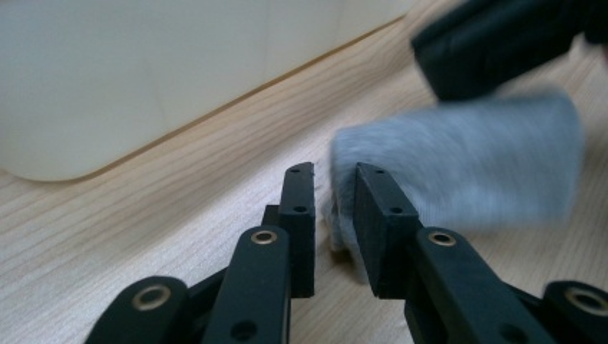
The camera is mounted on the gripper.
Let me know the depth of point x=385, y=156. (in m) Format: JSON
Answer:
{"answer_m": 0.100}
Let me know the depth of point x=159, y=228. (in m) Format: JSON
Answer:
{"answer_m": 0.117}
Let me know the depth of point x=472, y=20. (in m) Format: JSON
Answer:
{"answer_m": 0.106}
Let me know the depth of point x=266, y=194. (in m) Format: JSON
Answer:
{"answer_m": 0.132}
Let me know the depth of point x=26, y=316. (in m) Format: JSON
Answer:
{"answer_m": 0.095}
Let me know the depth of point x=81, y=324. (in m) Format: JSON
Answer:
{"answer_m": 0.095}
